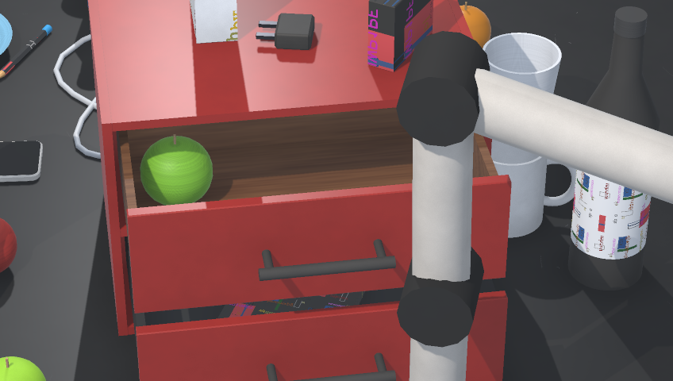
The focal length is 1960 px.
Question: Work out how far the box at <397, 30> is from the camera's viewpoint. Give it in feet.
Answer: 6.0 ft

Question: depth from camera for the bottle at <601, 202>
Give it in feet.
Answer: 6.3 ft

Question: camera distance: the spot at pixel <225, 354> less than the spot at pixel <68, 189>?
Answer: Yes

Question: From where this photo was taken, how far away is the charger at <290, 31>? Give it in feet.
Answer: 6.2 ft

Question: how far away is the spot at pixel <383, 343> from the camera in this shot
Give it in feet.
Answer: 5.9 ft

